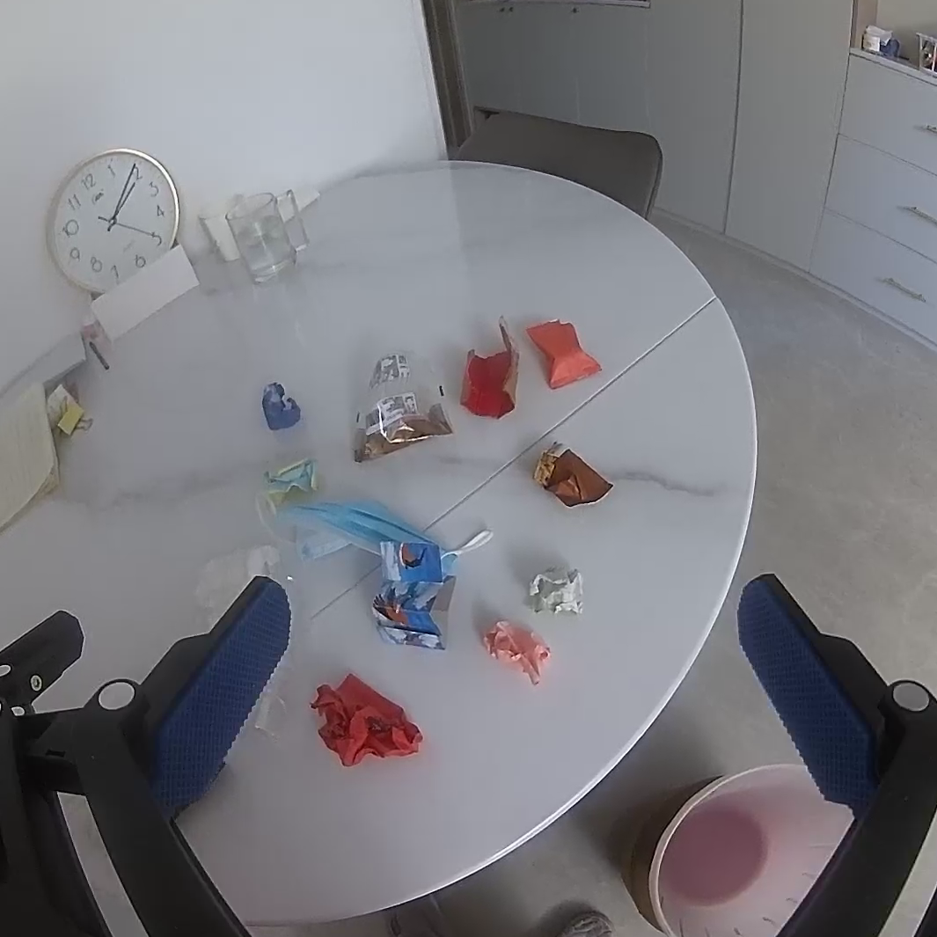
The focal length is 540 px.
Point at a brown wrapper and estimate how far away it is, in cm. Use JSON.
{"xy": [560, 471], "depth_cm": 45.5}
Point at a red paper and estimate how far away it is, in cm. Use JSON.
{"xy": [360, 725], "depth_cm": 30.8}
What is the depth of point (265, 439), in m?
0.537
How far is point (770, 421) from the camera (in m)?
1.429
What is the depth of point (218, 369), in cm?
62.8
